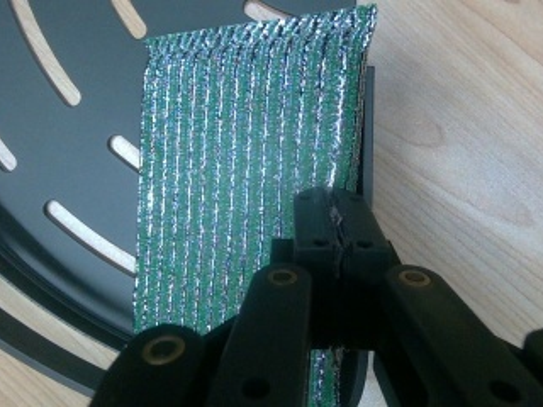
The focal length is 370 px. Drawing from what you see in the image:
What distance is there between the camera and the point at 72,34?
0.164m

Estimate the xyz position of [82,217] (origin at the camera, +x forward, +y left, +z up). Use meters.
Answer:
(0.166, 0.083, -0.006)

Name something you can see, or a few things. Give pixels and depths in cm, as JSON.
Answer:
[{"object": "black slotted tray", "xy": [33, 128], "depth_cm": 16.7}]

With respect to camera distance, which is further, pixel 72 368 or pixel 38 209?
pixel 38 209

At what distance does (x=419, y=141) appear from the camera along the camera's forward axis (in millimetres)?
154

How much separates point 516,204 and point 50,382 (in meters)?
0.221

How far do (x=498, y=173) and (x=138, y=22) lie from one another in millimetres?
167

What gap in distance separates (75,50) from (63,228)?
0.078 meters

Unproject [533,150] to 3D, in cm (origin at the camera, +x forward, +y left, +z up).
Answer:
(15.0, -11.1, 2.3)

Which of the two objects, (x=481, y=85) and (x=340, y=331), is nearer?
(x=340, y=331)

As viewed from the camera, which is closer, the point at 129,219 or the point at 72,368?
the point at 72,368

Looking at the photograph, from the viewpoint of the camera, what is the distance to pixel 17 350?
0.127m

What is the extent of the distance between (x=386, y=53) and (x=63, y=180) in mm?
150

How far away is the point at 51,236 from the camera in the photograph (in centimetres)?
16.7

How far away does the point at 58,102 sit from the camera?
165 mm

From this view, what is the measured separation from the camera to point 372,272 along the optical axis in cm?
7.7

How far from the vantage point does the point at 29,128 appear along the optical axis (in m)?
0.167

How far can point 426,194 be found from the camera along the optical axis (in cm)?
15.4
